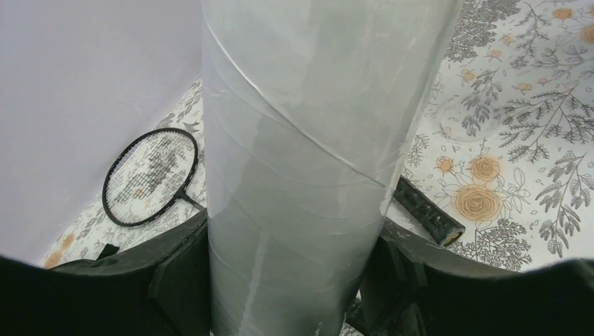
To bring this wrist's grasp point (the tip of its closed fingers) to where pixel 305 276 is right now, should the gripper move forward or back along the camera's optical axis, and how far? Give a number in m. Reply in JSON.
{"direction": "back", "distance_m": 0.062}

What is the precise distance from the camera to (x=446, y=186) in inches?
12.68

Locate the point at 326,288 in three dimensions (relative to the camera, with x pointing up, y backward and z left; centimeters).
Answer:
(-3.6, -9.2, -0.9)

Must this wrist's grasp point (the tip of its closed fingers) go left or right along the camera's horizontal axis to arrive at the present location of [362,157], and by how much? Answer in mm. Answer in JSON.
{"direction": "right", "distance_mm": 17}

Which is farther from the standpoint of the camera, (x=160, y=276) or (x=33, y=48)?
(x=33, y=48)

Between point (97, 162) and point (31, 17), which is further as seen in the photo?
point (97, 162)

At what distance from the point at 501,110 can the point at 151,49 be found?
611mm

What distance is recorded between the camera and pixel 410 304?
8.0cm

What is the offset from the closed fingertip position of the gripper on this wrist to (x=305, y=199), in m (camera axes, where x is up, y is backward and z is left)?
(0.012, 0.075, -0.004)

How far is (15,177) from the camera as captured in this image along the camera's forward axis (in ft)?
1.648

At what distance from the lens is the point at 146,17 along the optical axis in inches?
22.55

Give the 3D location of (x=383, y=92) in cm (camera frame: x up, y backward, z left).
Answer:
(1.7, -6.4, -1.8)

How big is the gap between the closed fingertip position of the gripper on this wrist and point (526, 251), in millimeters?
240

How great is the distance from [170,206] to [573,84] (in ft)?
1.796

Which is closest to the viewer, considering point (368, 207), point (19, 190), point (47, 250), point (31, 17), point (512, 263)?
point (368, 207)

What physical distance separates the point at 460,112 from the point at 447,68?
81 millimetres

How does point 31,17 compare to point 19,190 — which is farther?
point 19,190

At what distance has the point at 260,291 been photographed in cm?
9.2

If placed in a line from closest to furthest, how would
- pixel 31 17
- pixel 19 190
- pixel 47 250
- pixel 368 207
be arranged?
pixel 368 207 < pixel 31 17 < pixel 19 190 < pixel 47 250

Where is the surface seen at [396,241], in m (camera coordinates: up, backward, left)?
(-0.022, -0.094, -0.030)

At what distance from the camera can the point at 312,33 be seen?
57 mm

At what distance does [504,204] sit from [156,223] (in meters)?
0.465

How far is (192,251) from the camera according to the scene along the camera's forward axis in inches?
3.65

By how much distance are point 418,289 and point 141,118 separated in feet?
2.214

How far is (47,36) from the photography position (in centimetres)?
47.6

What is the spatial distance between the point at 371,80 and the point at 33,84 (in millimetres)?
623

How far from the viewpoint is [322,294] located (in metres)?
0.093
